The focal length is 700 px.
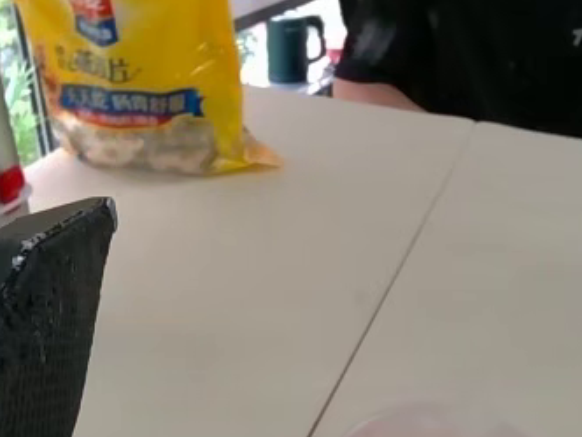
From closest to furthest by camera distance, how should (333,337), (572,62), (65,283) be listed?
1. (65,283)
2. (333,337)
3. (572,62)

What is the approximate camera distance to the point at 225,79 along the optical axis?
0.589 meters

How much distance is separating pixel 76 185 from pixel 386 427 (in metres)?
0.422

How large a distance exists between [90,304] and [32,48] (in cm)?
55.6

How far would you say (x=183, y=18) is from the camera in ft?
1.785

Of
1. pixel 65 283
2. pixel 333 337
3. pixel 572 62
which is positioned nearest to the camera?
pixel 65 283

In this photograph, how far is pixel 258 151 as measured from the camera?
63.4 centimetres

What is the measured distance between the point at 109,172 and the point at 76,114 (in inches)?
2.50

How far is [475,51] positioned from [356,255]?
530 millimetres

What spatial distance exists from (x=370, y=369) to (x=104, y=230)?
1.143 ft

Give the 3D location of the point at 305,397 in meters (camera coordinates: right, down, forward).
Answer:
(0.008, 0.103, 0.406)

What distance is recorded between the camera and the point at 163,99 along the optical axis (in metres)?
0.567

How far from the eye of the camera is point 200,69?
1.872ft

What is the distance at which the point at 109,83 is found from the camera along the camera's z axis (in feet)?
1.831

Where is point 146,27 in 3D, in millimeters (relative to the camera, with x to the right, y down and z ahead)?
(-114, -151, 534)

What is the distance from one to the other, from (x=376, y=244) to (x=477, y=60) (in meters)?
0.510

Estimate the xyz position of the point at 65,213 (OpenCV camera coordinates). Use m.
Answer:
(-0.030, -0.001, 0.091)

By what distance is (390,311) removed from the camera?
1.550ft

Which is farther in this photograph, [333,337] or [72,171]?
[72,171]

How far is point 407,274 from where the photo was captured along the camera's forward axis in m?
0.510

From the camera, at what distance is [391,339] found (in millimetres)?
449
